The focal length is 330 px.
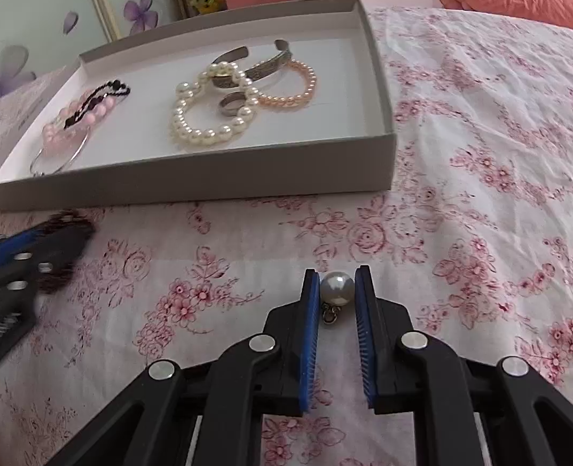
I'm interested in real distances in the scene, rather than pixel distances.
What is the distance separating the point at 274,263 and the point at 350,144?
2.31 inches

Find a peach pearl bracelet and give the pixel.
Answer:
(292,90)

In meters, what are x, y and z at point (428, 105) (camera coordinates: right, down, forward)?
(0.087, -0.078, 0.179)

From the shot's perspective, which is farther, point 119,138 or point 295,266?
point 119,138

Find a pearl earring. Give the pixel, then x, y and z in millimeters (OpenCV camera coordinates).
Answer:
[336,288], at (18, 21, 120)

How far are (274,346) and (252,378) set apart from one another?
1.1 cm

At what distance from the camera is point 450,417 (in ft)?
0.164

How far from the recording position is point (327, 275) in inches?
4.91

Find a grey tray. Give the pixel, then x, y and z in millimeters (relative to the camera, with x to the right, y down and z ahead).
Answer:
[188,180], at (-47, -24, 151)

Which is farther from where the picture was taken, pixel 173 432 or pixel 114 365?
pixel 114 365

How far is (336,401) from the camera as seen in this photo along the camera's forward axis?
0.105m

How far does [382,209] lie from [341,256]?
30 millimetres

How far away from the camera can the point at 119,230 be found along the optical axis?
0.168 m

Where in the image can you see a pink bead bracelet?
(71, 122)

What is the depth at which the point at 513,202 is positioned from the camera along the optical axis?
0.132 m

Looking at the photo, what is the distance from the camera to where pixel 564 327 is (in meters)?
0.094

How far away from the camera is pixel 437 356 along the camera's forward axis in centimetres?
6.7

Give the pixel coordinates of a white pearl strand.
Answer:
(210, 127)

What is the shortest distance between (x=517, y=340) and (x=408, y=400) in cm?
7.0

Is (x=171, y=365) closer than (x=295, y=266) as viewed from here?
Yes

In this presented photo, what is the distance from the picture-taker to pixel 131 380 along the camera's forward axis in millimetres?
121

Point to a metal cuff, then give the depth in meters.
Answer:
(260,68), 0.208 meters

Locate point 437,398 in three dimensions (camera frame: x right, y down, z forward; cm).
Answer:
(2.9, 3.4, 5.5)
